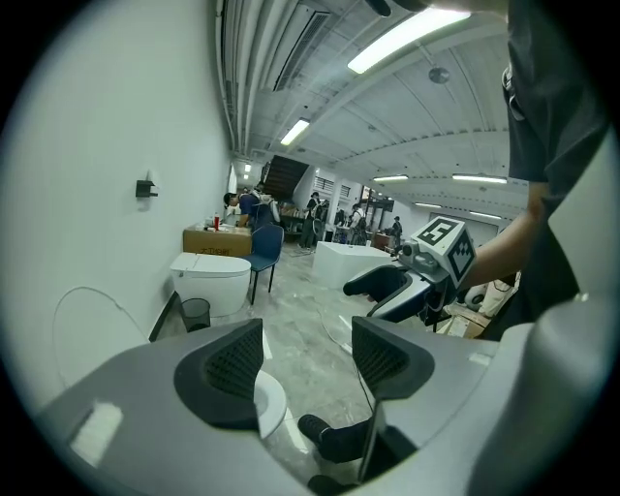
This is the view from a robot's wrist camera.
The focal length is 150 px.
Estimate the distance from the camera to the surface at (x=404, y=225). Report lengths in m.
The surface at (x=404, y=225) sits 4.81 meters from the camera.

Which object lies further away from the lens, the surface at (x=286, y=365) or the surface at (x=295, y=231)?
Seen from the camera, of the surface at (x=286, y=365) and the surface at (x=295, y=231) the further one is the surface at (x=295, y=231).

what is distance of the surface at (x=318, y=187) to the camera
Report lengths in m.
As far as I can tell, the surface at (x=318, y=187) is 4.68 meters from the camera.

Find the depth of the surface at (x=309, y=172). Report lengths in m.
The camera is separated from the surface at (x=309, y=172) by 4.62 meters.

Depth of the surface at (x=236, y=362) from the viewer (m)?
The picture puts the surface at (x=236, y=362) at a depth of 0.06 meters.

